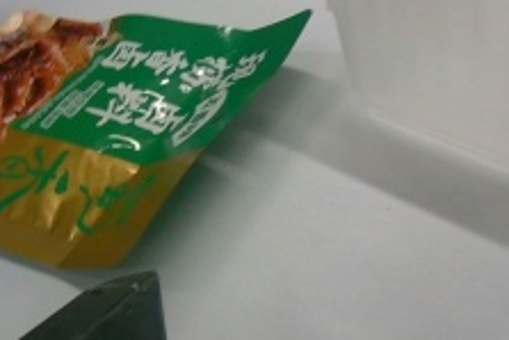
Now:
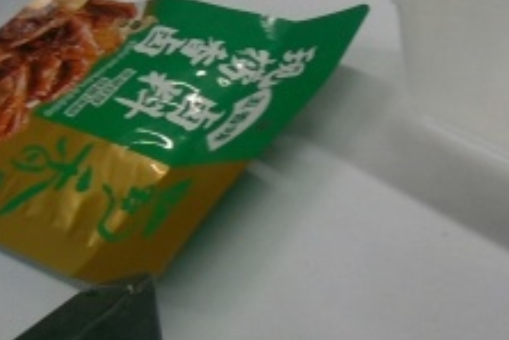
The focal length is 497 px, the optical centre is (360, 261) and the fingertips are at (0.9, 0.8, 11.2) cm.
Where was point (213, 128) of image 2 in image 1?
[177, 129]
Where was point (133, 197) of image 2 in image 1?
[108, 195]
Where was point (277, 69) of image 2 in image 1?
[233, 73]
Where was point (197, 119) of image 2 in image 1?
[163, 123]
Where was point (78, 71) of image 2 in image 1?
[51, 87]
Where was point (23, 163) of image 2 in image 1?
[4, 172]
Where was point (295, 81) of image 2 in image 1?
[247, 80]
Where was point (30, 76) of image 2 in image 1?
[5, 94]
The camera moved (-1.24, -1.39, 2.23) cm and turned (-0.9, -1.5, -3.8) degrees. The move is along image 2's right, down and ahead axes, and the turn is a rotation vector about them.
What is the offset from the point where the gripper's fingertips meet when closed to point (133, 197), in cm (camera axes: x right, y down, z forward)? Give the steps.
In image 1: (108, 195)
Lens distortion: small
With the camera's turn undone = (108, 195) rotated by (0.9, 1.5, 3.8) degrees = (129, 172)
Parallax in y = 172 - 197 = -25 px
Pixels from centre = 172 - 261 = -89 px
Depth = (focal length · move down - pixels from centre · move ahead) / parallax = (497 · (-1.39) - (-89) · 2.23) / (-25) = (-690.83 - (-198.47)) / (-25) = -492.36 / (-25) = 19.7 cm
Right of the camera = (x - centre x) · depth / focal length = (133 - 360) · 19.7 / 497 = -9.0 cm
Down from the camera = (y - centre y) · depth / focal length = (197 - 261) · 19.7 / 497 = -2.5 cm
From the fingertips = (right, down, depth) - fingertips = (-9.0, -2.5, 19.7) - (0.9, 0.8, 11.2) = (-9.9, -3.3, 8.5) cm
Between the fingers? no
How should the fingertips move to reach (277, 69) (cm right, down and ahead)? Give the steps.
In image 1: (233, 73)
Lens distortion: small
With the camera's turn undone = (233, 73) rotated by (0.9, 1.5, 3.8) degrees = (259, 58)
Parallax in x = 259 - 277 = -18 px
Pixels from centre = 259 - 360 = -101 px
Depth = (focal length · move right - pixels from centre · move ahead) / parallax = (497 · (-1.24) - (-101) · 2.23) / (-18) = (-616.28 - (-225.23)) / (-18) = -391.05 / (-18) = 21.7 cm
Right of the camera = (x - centre x) · depth / focal length = (277 - 360) · 21.7 / 497 = -3.6 cm
Down from the camera = (y - centre y) · depth / focal length = (69 - 261) · 21.7 / 497 = -8.4 cm
From the fingertips = (right, down, depth) - fingertips = (-3.6, -8.4, 21.7) - (0.9, 0.8, 11.2) = (-4.5, -9.2, 10.5) cm
Between the fingers? no
